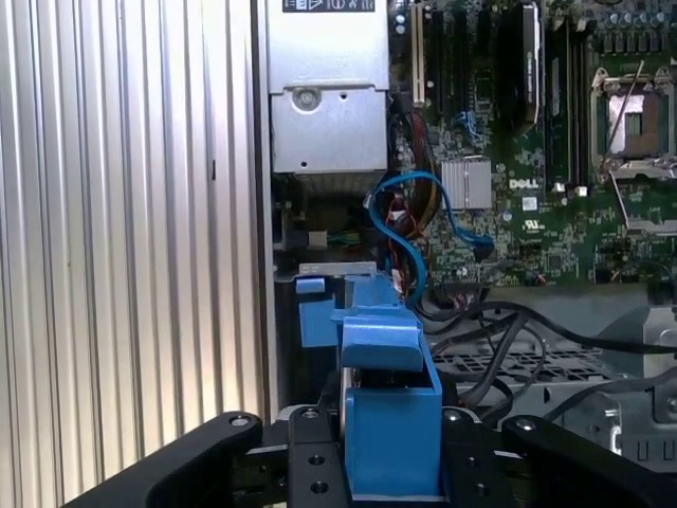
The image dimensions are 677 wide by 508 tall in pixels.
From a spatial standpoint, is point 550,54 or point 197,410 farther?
point 197,410

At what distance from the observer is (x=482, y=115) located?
372 millimetres

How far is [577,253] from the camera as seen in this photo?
14.95 inches

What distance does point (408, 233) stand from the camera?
0.326 metres

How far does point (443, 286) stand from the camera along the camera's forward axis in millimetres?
372

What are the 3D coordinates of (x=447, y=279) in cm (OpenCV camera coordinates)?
(9.9, 1.8, 37.6)

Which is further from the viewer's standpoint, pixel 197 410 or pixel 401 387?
pixel 197 410

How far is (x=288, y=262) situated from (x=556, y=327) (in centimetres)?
26.5

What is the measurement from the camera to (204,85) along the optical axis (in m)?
0.392

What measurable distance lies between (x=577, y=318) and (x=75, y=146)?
1.636 feet

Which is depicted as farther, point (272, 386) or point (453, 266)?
point (453, 266)

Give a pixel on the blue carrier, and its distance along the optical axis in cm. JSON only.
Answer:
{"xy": [388, 406], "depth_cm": 10.7}

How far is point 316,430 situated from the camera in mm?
110

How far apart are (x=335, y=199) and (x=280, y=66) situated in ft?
0.497

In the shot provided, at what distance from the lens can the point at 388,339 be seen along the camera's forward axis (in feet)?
0.366

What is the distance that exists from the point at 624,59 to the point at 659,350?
25.8 centimetres

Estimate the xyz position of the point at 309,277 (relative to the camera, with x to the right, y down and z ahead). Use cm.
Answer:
(-1.6, 1.0, 24.0)

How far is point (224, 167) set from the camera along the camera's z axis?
0.397 m
